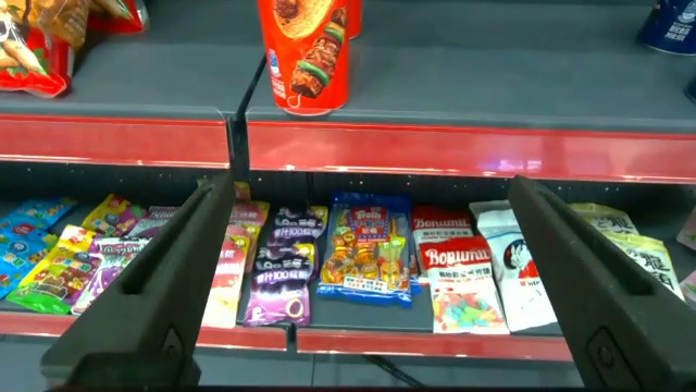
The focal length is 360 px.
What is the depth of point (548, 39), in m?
0.408
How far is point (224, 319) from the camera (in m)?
0.590
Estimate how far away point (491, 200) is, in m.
0.753
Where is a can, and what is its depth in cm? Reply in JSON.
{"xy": [302, 23], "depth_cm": 24.2}
